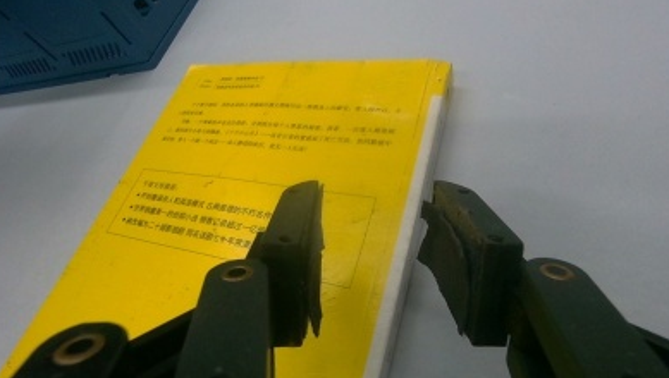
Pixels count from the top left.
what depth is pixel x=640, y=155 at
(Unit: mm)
125mm
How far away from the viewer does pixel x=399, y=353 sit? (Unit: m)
0.119m
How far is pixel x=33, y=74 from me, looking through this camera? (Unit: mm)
316mm
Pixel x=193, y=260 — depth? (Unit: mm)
144mm
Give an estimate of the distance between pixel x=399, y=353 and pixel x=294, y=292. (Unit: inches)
2.5in
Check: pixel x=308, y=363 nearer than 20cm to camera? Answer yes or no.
yes
